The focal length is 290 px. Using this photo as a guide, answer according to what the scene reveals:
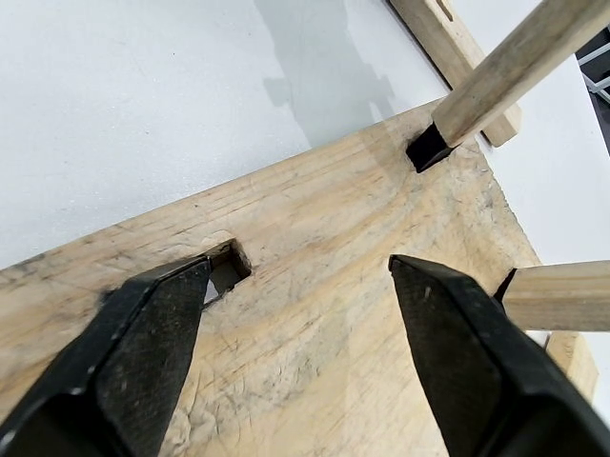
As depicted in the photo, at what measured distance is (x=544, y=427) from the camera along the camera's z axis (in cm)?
11.6
